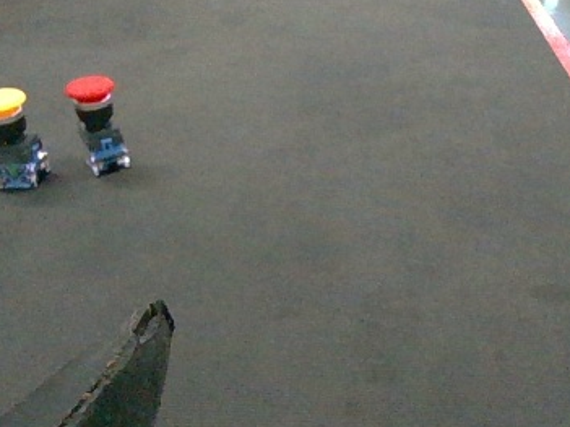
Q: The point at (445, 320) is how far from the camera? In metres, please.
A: 0.404m
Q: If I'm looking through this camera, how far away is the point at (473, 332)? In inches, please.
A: 15.5in
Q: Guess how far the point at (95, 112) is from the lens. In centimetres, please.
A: 55.3cm
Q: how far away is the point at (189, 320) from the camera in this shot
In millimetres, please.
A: 422mm
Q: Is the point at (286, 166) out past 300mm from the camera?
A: yes
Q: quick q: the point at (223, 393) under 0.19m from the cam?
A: no
